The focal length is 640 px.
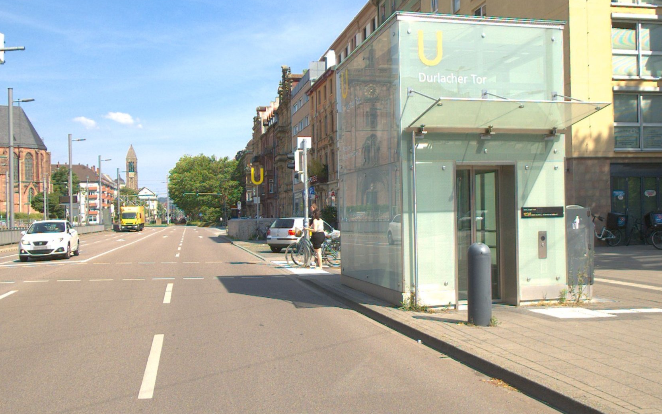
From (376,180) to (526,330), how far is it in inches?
152

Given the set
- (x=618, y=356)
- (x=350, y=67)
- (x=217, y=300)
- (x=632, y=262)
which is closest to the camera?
(x=618, y=356)

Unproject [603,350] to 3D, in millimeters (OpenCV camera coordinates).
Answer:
(2759, 1387, 6543)

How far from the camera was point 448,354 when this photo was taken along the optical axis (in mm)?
7076

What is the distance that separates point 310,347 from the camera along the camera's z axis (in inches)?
293

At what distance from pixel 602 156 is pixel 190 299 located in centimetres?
1909

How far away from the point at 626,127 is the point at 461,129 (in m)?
18.5

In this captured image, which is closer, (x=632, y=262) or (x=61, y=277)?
(x=61, y=277)

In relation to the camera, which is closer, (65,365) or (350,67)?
(65,365)

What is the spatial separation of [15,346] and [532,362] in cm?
579

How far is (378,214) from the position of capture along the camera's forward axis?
10.8 meters

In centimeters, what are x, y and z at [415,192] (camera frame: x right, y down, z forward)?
(126, -21, 957)

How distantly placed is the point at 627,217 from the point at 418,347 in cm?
2003

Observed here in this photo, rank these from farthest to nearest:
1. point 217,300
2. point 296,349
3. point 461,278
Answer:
point 217,300, point 461,278, point 296,349

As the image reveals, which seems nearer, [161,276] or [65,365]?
[65,365]

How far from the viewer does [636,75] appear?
25.5m

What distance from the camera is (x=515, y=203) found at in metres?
10.2

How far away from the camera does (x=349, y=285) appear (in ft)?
40.8

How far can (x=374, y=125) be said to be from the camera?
10.7m

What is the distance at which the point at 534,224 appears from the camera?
399 inches

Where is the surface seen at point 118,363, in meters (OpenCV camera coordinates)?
(-2.21, 1.55, 6.65)

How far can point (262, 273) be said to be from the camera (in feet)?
54.0

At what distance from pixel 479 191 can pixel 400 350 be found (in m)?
4.09
